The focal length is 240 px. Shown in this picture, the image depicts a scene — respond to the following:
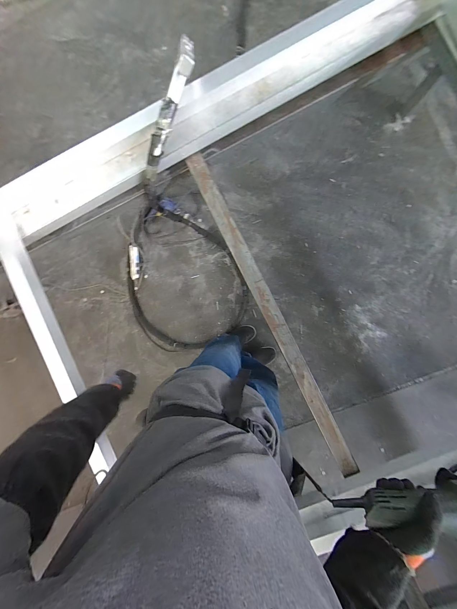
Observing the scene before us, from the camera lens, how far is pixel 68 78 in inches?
55.24

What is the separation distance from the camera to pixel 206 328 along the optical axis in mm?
1380

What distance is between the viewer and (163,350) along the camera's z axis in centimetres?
139.6

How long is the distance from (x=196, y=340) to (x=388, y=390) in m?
1.10

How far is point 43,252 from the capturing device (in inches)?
54.03

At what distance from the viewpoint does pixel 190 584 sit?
16.1 cm

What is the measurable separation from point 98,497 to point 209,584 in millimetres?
199

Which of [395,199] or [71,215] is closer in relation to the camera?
[71,215]

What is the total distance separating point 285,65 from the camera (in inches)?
27.62

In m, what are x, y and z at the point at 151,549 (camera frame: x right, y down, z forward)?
(-0.056, 0.177, 0.171)

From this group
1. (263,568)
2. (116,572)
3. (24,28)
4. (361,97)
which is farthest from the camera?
(24,28)

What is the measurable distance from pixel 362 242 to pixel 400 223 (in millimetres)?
200

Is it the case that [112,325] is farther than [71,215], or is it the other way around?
[112,325]

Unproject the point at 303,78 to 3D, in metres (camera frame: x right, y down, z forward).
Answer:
(0.225, -0.682, 0.717)

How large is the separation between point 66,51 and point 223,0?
0.94 meters

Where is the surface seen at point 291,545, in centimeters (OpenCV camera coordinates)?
(6.8, 25.8, 25.3)

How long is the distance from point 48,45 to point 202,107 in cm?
152.8

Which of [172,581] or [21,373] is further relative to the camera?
[21,373]

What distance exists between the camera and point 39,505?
0.933 ft

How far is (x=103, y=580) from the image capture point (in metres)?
0.15

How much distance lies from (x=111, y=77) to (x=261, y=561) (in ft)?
6.64

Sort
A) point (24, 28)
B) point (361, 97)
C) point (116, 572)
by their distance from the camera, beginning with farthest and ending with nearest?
point (24, 28)
point (361, 97)
point (116, 572)

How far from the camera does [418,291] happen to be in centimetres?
129.4
